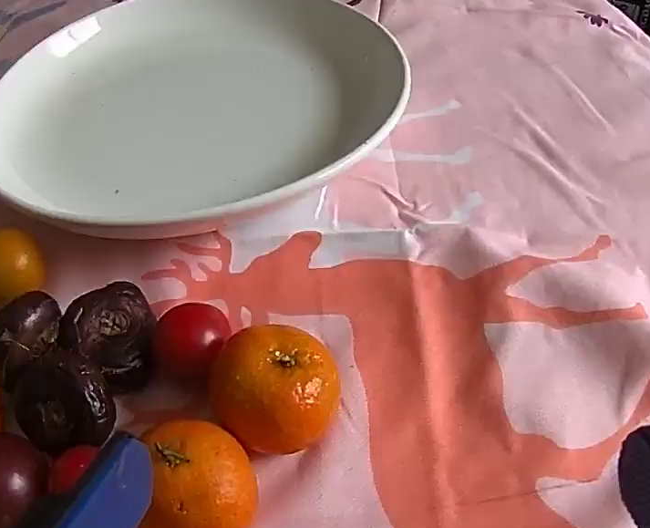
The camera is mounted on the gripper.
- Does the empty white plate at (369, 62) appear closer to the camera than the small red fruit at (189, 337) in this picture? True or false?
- false
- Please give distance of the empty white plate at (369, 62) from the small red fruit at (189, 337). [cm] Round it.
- 21cm
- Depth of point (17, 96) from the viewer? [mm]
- 309mm
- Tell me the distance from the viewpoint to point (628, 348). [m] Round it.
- 0.21m
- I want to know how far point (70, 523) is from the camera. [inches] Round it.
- 3in
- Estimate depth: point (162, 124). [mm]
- 313mm
